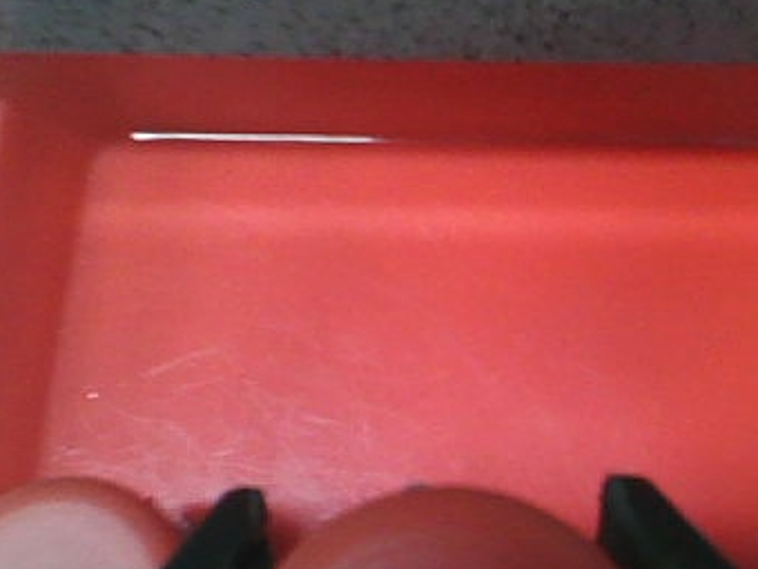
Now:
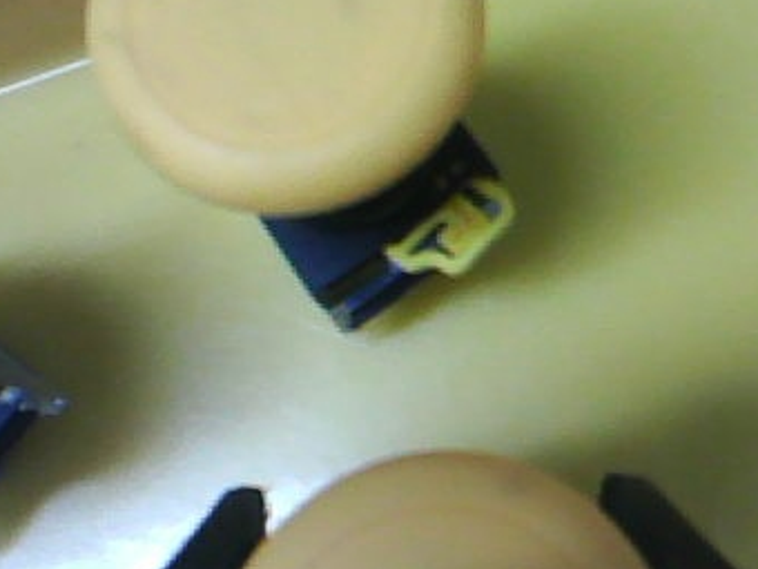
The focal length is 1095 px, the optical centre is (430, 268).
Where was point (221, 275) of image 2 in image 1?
out of view
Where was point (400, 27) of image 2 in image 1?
out of view
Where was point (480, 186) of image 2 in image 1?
out of view
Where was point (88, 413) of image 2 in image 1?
out of view
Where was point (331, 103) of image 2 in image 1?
out of view
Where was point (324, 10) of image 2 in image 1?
out of view
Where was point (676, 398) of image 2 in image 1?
out of view
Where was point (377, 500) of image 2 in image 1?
moved
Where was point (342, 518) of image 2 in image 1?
moved
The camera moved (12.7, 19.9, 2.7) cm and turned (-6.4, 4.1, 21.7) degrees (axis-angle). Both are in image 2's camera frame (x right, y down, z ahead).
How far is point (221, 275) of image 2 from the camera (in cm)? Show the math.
Match in image 1: out of view, so can't triangulate
Depth by eye ≈ 17.4 cm
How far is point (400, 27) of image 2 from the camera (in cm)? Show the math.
Match in image 1: out of view, so can't triangulate
Depth by eye ≈ 10.3 cm
